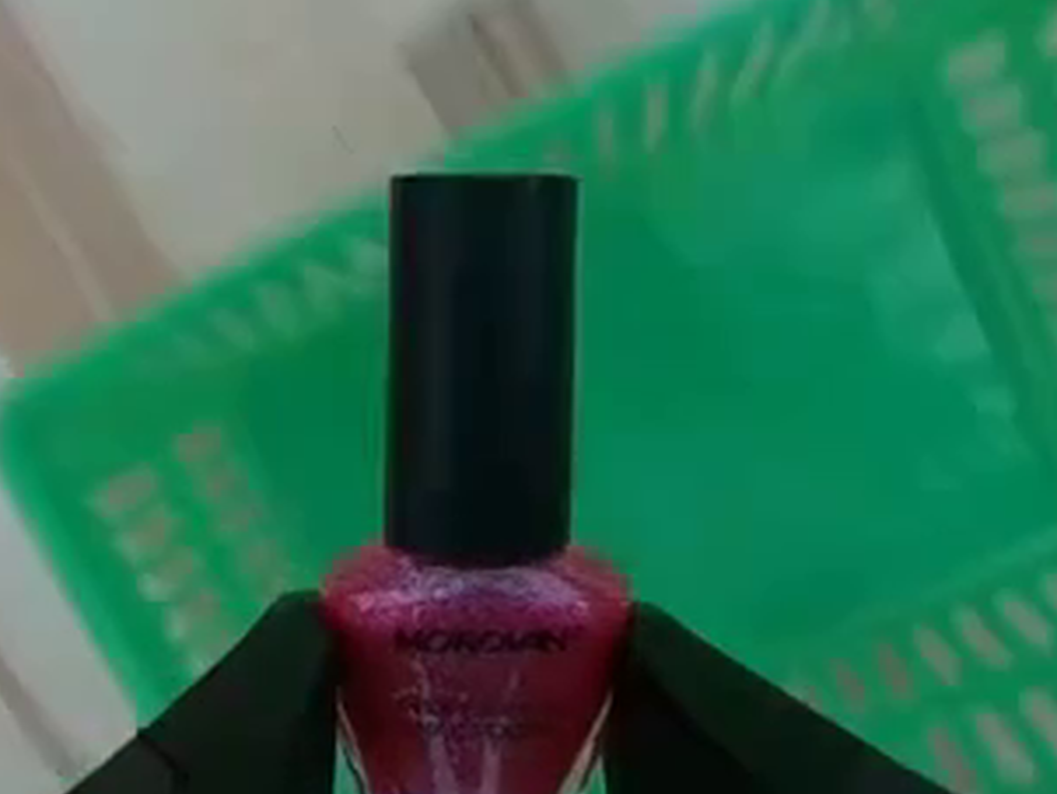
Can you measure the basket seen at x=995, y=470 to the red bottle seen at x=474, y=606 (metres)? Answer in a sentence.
In the real scene, the basket seen at x=995, y=470 and the red bottle seen at x=474, y=606 are separated by 0.137 metres, point to point.
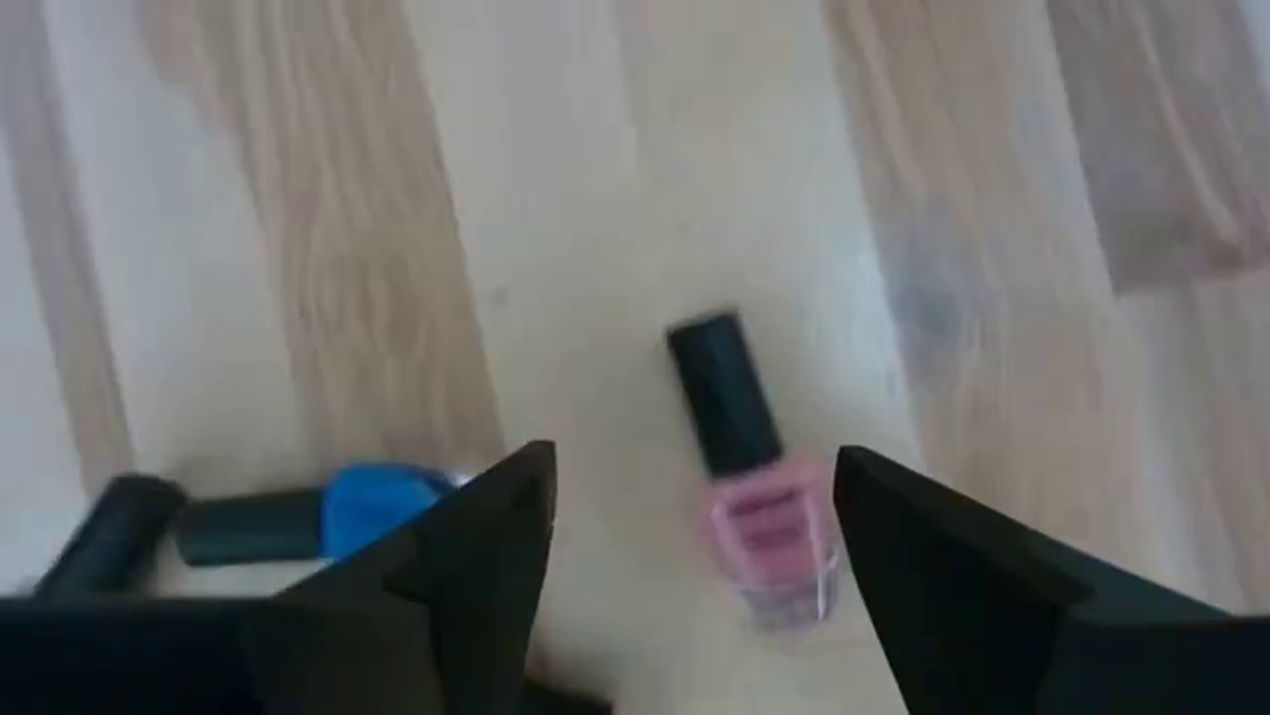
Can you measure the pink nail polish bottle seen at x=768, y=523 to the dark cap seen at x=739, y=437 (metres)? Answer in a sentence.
In the real scene, the pink nail polish bottle seen at x=768, y=523 and the dark cap seen at x=739, y=437 are separated by 0.019 metres, point to point.
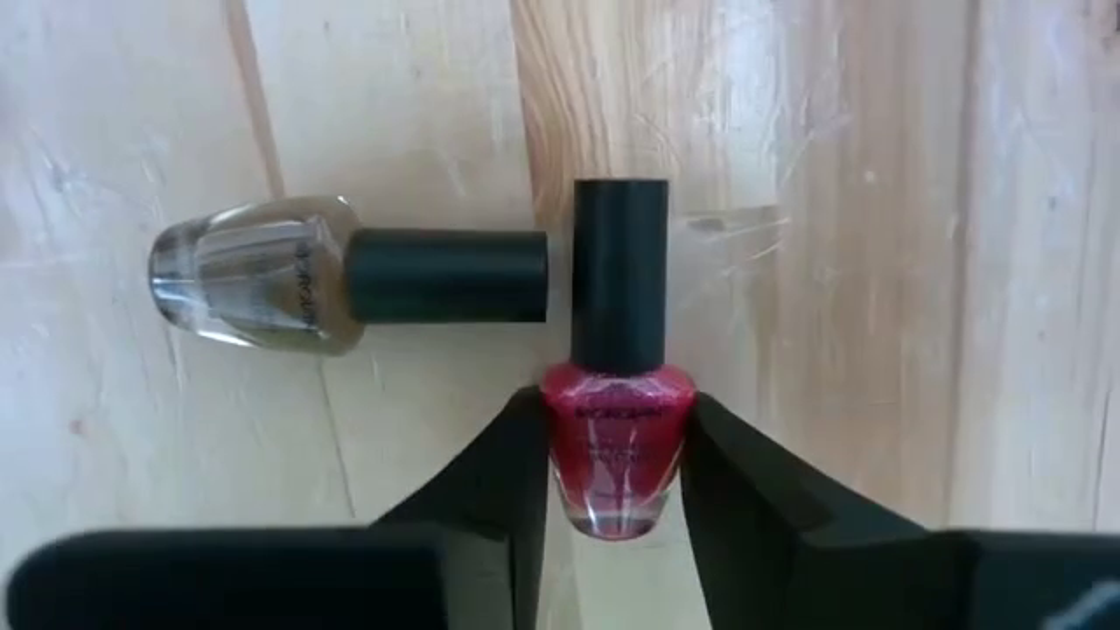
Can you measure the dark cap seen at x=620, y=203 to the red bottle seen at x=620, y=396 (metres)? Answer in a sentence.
In the real scene, the dark cap seen at x=620, y=203 and the red bottle seen at x=620, y=396 are separated by 0.029 metres, point to point.
